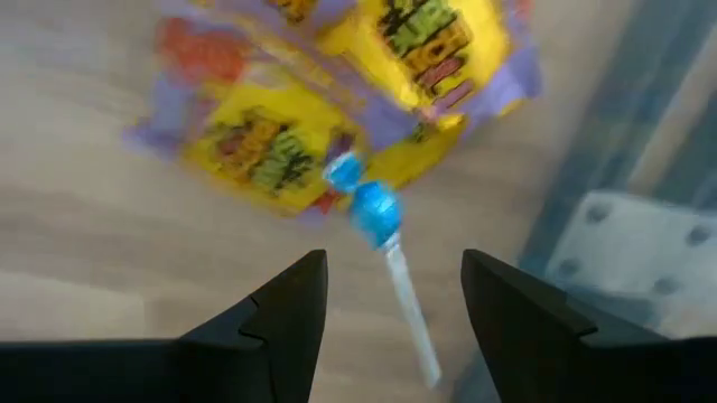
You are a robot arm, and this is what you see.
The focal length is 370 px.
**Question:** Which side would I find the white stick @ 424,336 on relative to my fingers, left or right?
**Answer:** right

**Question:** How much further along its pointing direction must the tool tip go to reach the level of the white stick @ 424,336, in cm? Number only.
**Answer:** 8.8

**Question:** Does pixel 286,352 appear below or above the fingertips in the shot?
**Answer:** below

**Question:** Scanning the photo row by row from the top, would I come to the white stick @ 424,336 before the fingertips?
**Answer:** no

